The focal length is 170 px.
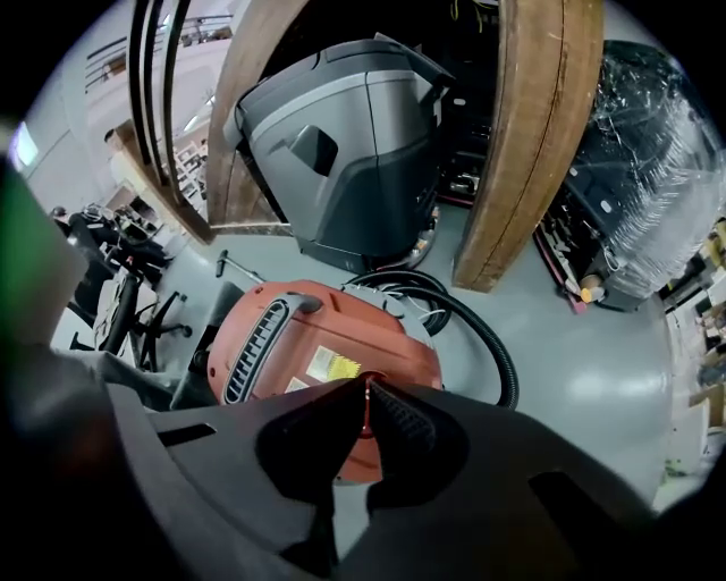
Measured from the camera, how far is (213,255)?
111.5cm

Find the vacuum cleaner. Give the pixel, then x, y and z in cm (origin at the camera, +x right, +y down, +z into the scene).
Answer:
(307, 346), at (-6.1, 5.7, 16.5)

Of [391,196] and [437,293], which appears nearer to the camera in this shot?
[391,196]

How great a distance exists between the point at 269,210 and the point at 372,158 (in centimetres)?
80.4

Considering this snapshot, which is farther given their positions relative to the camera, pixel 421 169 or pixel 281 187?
pixel 281 187

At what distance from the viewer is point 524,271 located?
0.625 m

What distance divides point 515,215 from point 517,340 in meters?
0.482

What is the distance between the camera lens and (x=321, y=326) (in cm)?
17.3

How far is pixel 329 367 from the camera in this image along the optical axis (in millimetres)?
159

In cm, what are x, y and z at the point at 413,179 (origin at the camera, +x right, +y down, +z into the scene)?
(12.2, -29.4, 39.9)

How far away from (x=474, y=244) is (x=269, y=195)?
0.953 m

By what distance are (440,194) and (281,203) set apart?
0.837 m

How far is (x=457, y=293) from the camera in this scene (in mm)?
642

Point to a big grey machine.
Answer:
[353,124]

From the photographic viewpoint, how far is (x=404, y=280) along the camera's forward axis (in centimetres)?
67.1

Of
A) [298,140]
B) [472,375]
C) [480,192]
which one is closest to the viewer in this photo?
[298,140]

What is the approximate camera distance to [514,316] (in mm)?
560

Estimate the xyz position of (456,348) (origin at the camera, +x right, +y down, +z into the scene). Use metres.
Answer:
(0.313, 0.204, 0.546)

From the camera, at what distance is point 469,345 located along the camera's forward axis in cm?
54.0
